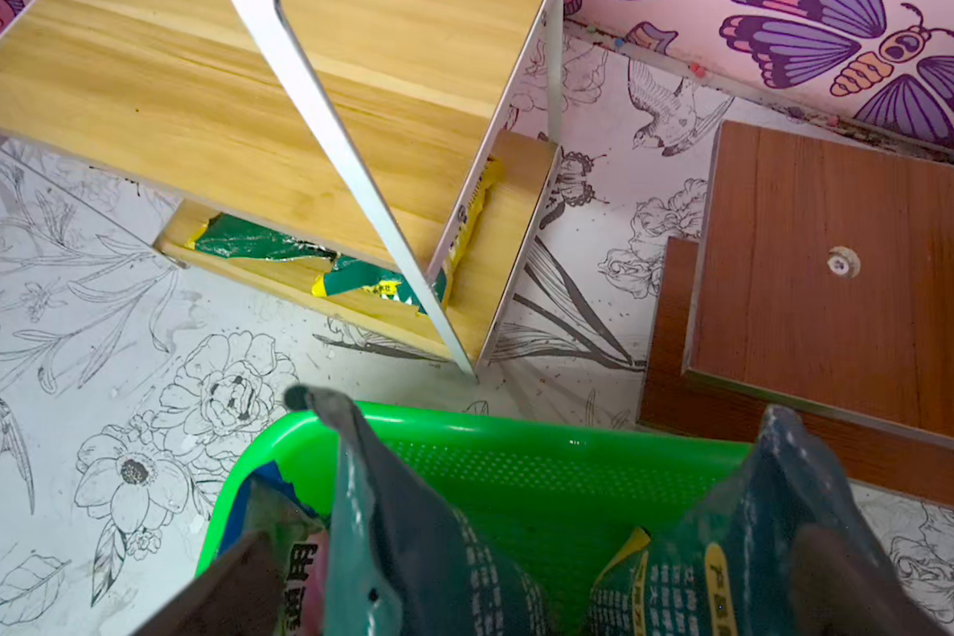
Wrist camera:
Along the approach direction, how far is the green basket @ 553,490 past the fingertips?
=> 19.9cm
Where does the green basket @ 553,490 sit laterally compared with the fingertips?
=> right: 0.9cm
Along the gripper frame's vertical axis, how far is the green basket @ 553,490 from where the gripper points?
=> down: 20.7cm
